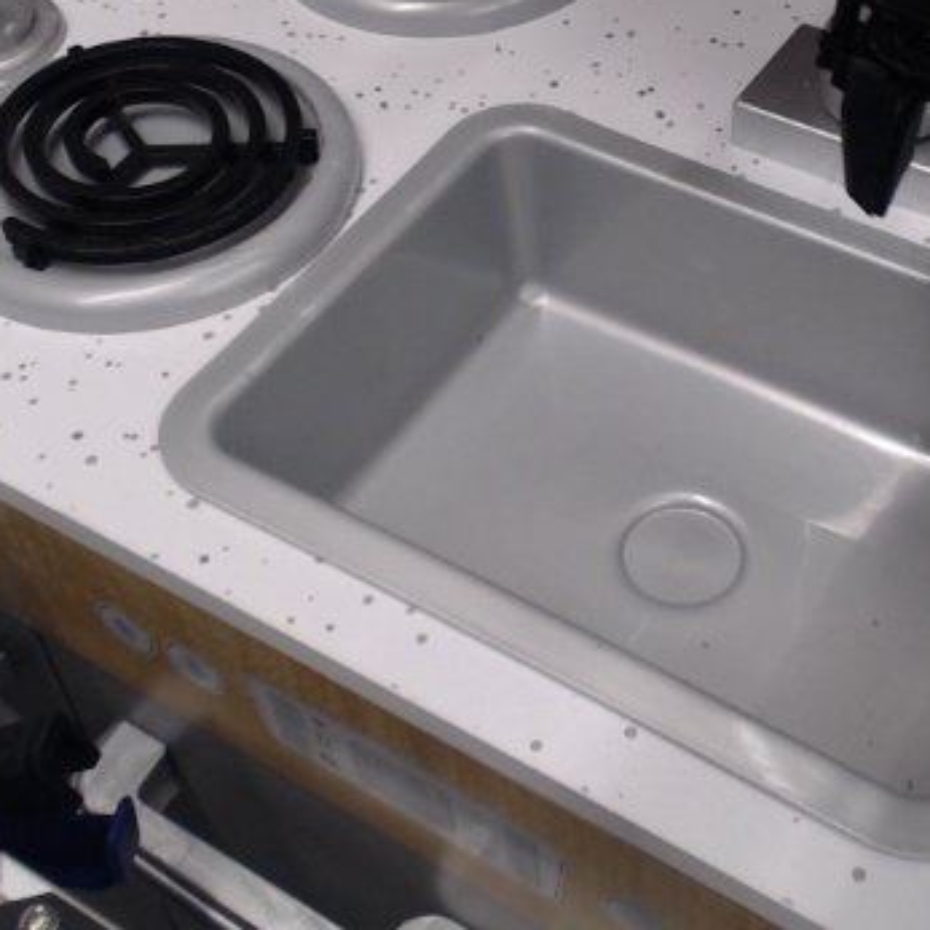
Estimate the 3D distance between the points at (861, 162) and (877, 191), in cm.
1.1
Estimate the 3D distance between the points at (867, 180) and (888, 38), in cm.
4.1
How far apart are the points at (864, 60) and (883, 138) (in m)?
0.023
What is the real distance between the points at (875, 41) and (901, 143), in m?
0.037
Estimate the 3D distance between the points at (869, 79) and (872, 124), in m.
0.014
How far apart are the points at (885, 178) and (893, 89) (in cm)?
3.0
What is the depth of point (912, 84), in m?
0.404
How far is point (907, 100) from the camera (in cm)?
40.5
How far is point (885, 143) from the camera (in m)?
0.410
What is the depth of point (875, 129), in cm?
40.8
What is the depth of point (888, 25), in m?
0.399
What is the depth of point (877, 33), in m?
0.398
